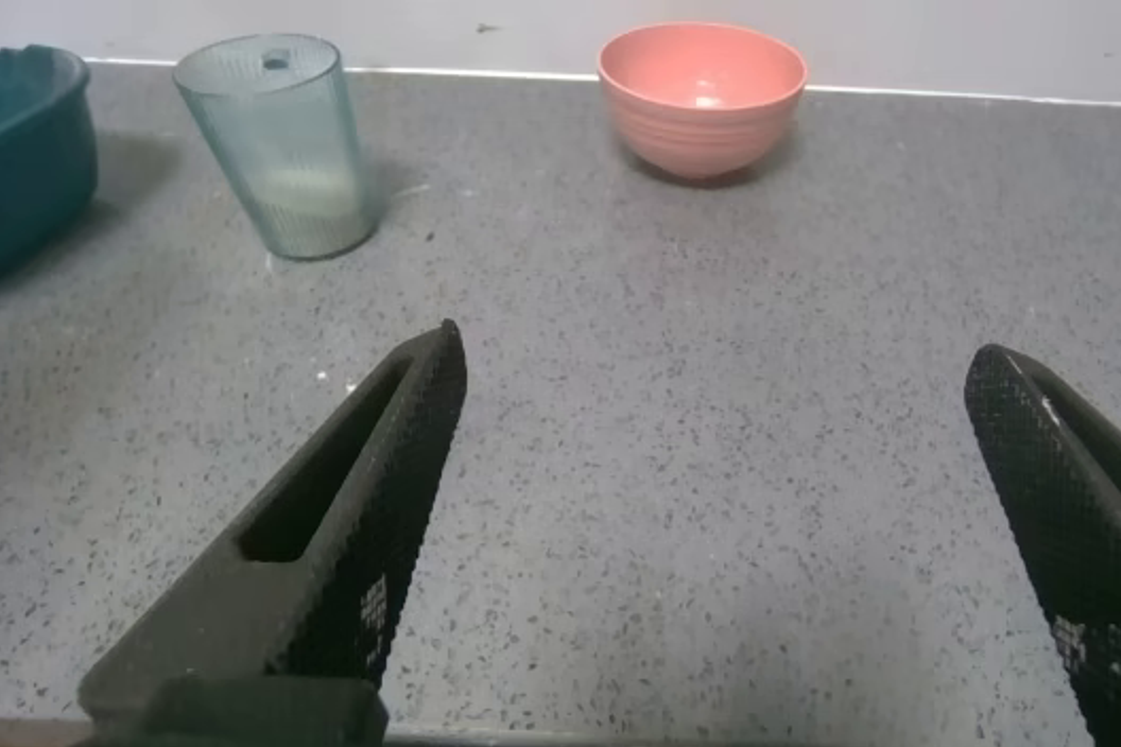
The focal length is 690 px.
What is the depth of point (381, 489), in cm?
8.4
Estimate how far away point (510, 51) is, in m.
0.598
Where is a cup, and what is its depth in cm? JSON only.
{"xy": [277, 145], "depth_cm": 36.8}
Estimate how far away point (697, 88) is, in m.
0.537
